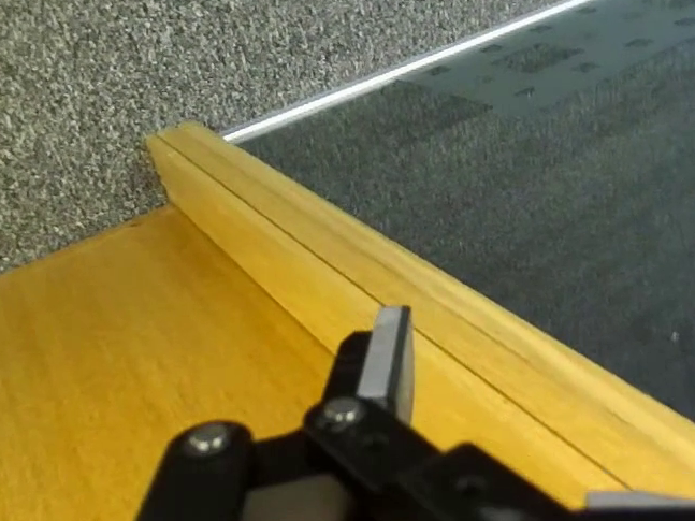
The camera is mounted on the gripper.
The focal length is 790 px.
(1) Where along the depth axis is the spot at pixel column 92, row 1, counting from the camera, in cm? Return JSON.
Solution: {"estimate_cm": 119.1}
(2) Looking at this photo, is the spot at pixel column 303, row 46 or the door at column 56, row 391 farther from where the picture was taken? Return JSON.
Solution: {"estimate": "spot at pixel column 303, row 46"}
(3) Work out how far the door at column 56, row 391 is from the spot at pixel column 303, row 46. (Unit: cm) Return JSON.
Solution: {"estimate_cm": 70.4}
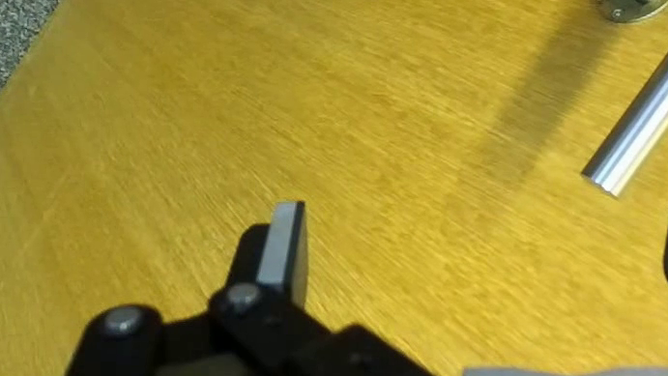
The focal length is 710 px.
(4) Where along the depth axis is the spot at pixel column 533, row 138, counting from the camera, in cm? Return JSON.
Solution: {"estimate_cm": 39.3}
(5) Looking at this photo, is the spot at pixel column 649, row 230 or the spot at pixel column 40, row 27 farther from where the picture was taken? Return JSON.
Solution: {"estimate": "spot at pixel column 40, row 27"}
(6) Work out how far the spot at pixel column 40, row 27 is from the spot at pixel column 279, row 309. (Unit: cm) Return JSON.
Solution: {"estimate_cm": 115.8}
